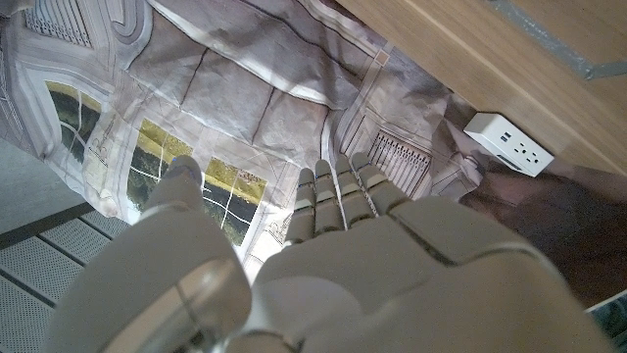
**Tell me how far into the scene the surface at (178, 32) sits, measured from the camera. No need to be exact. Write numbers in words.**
Fifty-two centimetres

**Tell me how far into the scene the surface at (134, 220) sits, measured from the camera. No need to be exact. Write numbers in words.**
Sixty-four centimetres

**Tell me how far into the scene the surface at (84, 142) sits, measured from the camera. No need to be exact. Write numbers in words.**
Sixty-three centimetres

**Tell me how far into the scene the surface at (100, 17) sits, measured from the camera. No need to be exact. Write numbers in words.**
Fifty-two centimetres

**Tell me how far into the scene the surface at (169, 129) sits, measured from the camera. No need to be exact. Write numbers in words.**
Fifty-three centimetres

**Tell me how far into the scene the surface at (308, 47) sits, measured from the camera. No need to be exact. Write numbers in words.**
Fifty-one centimetres

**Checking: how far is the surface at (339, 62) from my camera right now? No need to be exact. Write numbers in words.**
Fifty centimetres

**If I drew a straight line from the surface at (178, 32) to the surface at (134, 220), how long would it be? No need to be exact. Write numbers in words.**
Forty-nine centimetres

